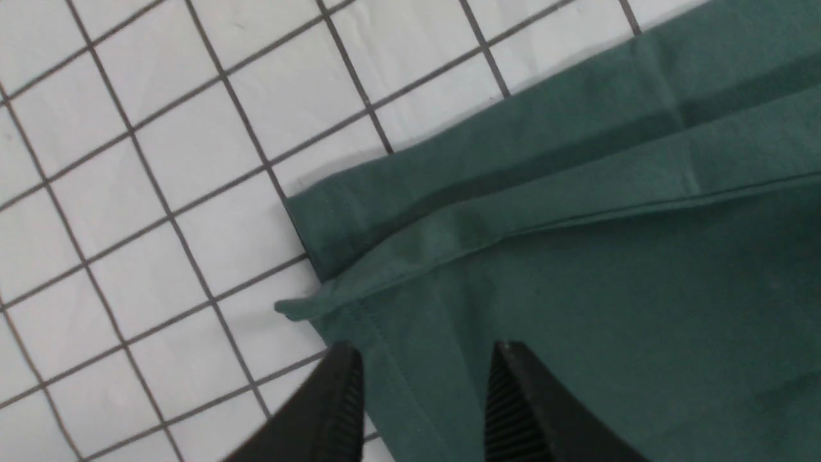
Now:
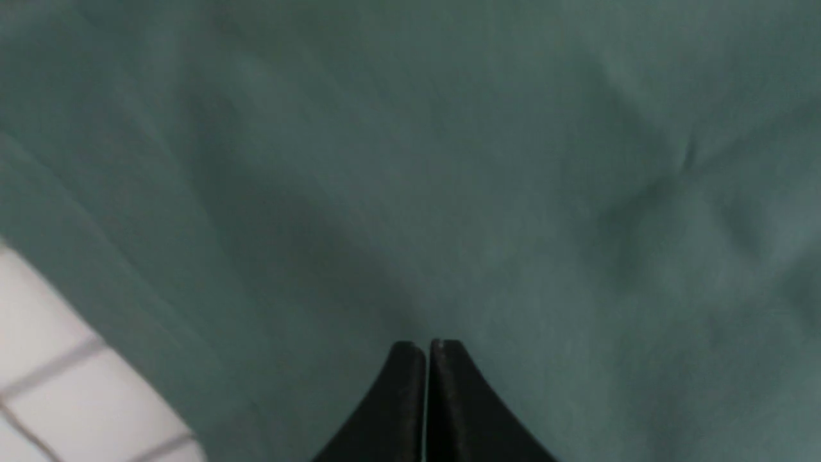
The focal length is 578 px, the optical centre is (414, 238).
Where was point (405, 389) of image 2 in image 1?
on the gripper
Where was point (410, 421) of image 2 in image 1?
on the gripper
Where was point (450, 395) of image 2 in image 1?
on the gripper
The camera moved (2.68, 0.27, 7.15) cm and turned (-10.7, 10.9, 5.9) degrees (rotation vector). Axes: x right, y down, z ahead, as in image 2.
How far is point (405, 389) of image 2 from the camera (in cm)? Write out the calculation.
Same point in image 1: it moves with the camera, so can't triangulate
Estimated depth ≈ 9.3 cm
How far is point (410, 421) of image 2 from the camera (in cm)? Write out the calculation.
Same point in image 1: it moves with the camera, so can't triangulate
Estimated depth ≈ 8.4 cm
